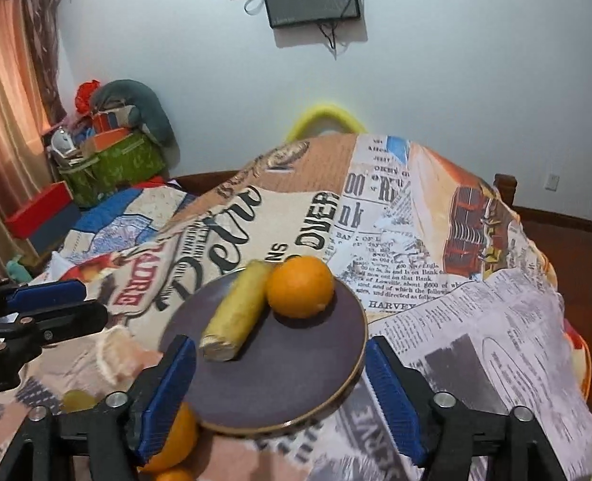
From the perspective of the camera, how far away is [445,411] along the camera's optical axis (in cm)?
6.3

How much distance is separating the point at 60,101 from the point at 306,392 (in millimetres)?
2320

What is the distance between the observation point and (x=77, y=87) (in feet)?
4.78

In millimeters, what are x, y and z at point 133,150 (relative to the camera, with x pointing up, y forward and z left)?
(523, 1404, 889)

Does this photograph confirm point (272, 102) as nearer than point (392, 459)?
No

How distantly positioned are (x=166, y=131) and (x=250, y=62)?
0.62 meters

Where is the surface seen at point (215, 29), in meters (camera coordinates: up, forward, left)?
(1.068, 1.151, 0.372)

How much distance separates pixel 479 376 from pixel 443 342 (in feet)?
0.16

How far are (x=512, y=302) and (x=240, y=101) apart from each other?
4.799ft

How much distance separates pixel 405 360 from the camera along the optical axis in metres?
0.22

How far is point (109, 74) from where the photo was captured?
1.37 metres

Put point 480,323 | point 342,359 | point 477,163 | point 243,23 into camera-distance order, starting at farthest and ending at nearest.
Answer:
point 477,163 → point 243,23 → point 480,323 → point 342,359

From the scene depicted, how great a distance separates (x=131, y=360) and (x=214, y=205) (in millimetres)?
412

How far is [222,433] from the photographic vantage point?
188 millimetres

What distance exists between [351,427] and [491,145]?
1.47m

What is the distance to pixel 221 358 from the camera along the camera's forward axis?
24.1 centimetres

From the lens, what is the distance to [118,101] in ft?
4.28

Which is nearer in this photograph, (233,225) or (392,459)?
(392,459)

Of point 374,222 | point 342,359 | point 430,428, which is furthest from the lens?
point 374,222

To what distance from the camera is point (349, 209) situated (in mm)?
449

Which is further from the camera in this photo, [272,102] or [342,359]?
[272,102]

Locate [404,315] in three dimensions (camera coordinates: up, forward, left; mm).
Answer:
(-70, 263, -105)

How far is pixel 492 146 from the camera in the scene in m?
1.16
